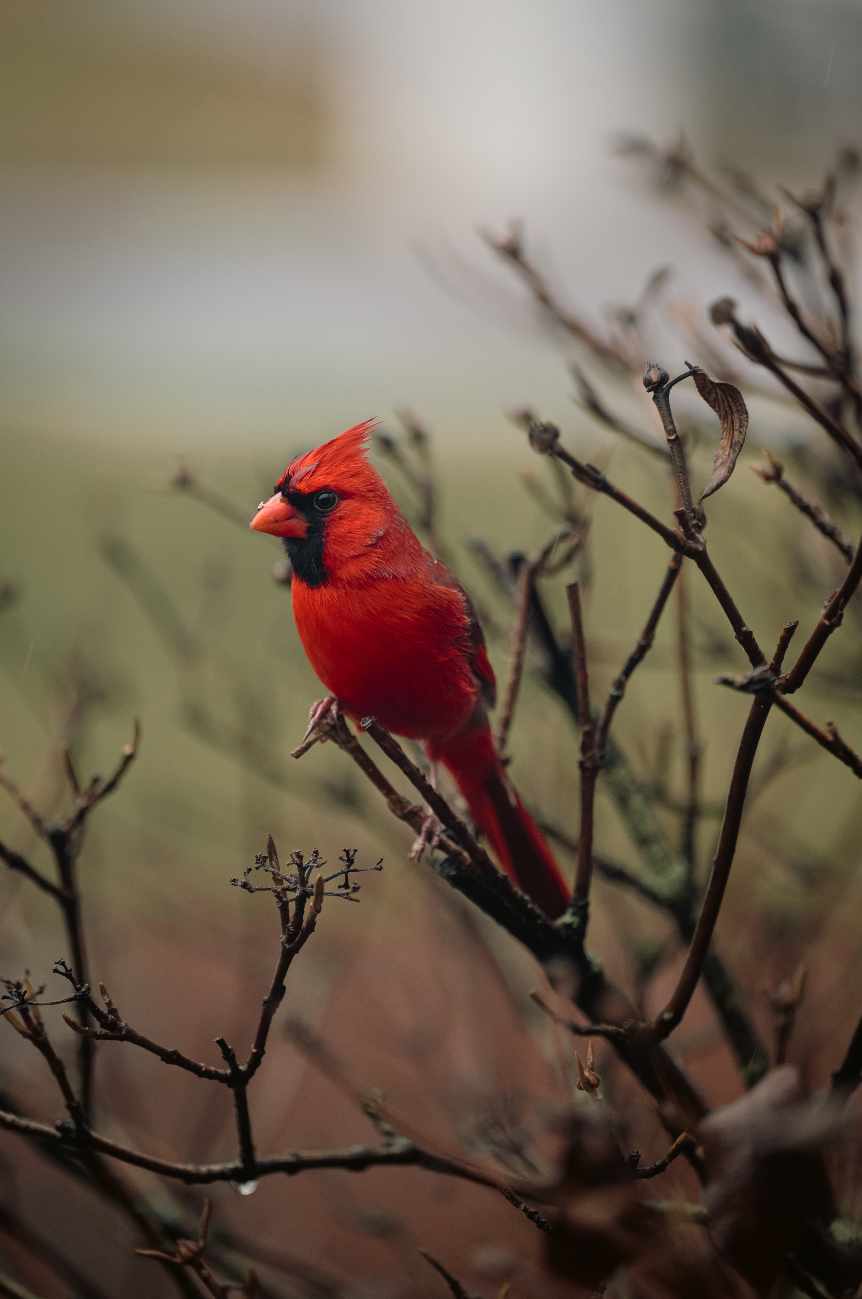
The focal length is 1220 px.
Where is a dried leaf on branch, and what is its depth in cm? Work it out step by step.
Location: (728, 421)
Edges: (719, 379), (723, 485)
Apparent size = sqrt((723 - 719)^2 + (485 - 379)^2) = 106 px
Physical size: about 3.9 cm
Depth = focal length * physical size / apparent size = 1220 * 3.9 / 106 = 44.9 cm
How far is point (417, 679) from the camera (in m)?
0.578
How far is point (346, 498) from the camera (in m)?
0.559
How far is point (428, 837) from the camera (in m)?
0.593
